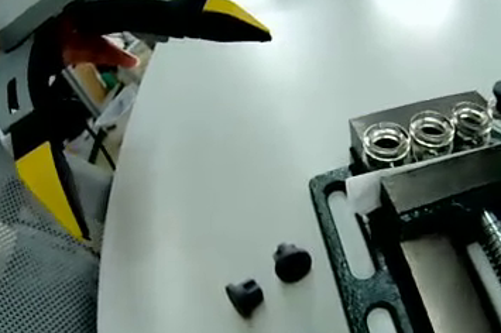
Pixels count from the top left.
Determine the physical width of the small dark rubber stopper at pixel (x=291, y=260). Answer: 18 mm
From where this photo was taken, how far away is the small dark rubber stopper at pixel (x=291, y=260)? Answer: 144 mm
